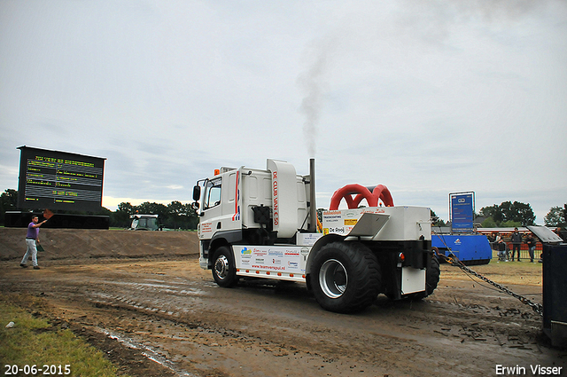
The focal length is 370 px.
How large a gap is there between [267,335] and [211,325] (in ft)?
3.42

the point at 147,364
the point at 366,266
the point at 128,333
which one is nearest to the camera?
the point at 147,364

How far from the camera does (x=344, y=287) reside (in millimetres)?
7047

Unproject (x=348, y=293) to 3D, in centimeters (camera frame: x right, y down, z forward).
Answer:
(114, 184, 650)

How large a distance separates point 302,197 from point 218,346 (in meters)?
5.64

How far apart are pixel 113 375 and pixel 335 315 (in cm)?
400

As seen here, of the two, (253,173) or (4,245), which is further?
(4,245)

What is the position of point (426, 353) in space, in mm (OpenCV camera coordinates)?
(1768, 2036, 4574)

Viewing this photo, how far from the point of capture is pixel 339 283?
7.09 metres

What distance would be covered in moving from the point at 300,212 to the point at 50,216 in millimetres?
13514

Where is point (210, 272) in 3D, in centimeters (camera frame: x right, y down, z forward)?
(-266, 306, 1347)

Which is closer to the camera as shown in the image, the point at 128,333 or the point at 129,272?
the point at 128,333

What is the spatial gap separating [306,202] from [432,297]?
3815 millimetres

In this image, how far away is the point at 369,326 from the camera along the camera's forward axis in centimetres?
586

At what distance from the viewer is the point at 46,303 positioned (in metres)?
7.02

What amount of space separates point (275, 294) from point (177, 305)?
2.63 meters

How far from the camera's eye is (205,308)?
7.02m

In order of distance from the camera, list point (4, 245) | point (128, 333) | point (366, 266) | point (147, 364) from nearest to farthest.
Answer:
point (147, 364) → point (128, 333) → point (366, 266) → point (4, 245)

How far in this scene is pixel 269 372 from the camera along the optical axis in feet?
13.0

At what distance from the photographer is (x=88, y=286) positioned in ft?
30.7

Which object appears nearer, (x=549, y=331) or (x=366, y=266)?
(x=549, y=331)

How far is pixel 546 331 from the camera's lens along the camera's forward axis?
15.2 ft

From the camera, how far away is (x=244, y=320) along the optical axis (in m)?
6.16
